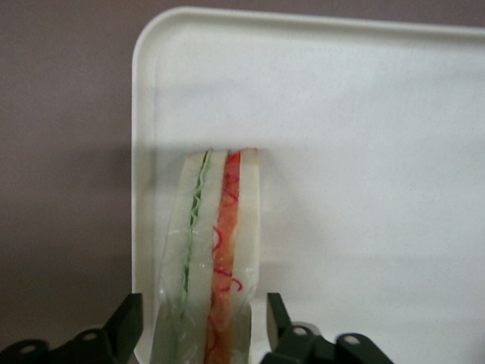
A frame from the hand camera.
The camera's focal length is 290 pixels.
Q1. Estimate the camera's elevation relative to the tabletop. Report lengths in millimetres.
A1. 195 mm.

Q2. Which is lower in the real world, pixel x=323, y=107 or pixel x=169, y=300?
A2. Pixel x=323, y=107.

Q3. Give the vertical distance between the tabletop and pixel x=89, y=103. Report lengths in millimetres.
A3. 0 mm.

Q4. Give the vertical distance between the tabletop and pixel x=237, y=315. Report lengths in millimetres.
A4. 78 mm.

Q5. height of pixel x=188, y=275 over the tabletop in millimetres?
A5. 69 mm.

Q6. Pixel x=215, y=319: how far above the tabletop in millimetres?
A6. 81 mm.

